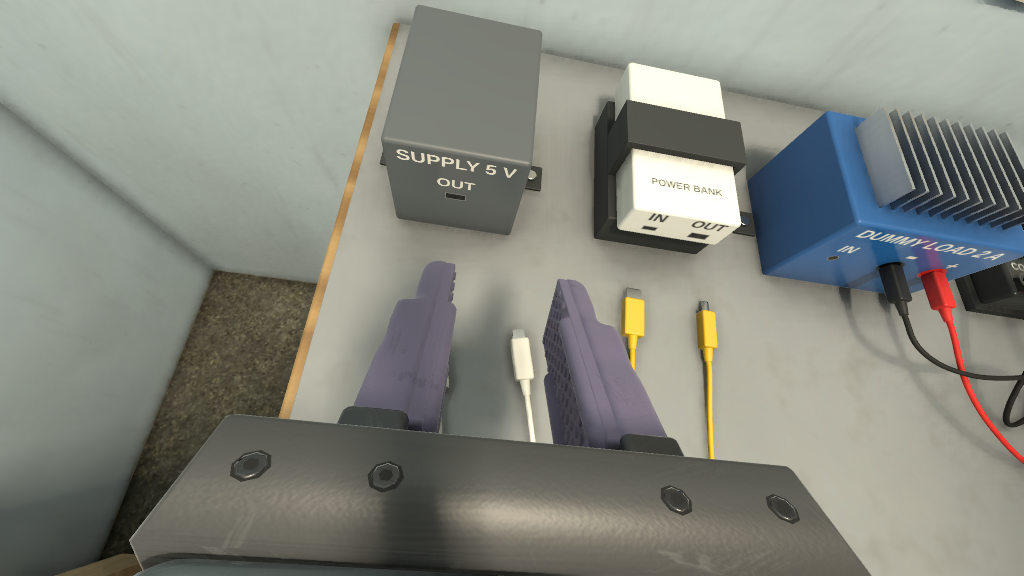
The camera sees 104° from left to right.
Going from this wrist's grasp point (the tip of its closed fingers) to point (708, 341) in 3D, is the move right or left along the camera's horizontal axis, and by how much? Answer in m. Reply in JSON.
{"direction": "right", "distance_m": 0.153}

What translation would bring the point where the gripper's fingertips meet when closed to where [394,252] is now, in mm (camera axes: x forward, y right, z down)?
(151, -84, -32)

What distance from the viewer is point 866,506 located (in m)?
0.290

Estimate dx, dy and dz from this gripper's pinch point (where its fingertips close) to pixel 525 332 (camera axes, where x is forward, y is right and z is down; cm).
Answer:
(14.4, 1.4, 2.7)

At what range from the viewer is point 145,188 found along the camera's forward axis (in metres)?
0.722

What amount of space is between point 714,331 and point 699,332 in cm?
1.1

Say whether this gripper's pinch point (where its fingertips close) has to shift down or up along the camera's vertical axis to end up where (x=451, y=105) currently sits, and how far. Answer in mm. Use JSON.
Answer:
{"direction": "up", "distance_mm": 118}

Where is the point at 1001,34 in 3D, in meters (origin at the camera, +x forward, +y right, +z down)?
(0.362, 0.437, -0.226)

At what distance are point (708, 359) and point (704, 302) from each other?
0.046 m

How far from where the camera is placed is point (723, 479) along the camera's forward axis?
0.067m

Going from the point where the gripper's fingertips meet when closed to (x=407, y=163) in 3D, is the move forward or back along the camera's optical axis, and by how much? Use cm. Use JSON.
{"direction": "forward", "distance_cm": 9.7}

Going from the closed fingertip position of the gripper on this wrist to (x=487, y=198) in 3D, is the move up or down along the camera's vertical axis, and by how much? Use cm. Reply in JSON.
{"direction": "up", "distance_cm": 6.7}

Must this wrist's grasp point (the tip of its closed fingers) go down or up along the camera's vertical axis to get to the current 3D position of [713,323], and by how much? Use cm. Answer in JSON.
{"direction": "down", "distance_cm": 2.2}

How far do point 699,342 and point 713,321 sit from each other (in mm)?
20

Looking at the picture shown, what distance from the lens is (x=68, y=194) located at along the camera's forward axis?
658 mm

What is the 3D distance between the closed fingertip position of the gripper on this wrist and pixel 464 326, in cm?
14.4

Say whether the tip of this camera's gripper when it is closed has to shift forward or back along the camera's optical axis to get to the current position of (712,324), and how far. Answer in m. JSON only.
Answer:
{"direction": "forward", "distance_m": 0.159}

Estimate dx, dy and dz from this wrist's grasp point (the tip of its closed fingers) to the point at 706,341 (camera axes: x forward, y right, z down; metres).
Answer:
(0.153, 0.151, 0.035)

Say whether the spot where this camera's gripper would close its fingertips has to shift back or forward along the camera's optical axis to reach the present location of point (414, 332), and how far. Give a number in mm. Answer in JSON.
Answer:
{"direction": "back", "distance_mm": 50}

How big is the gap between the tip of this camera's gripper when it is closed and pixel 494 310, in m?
0.147
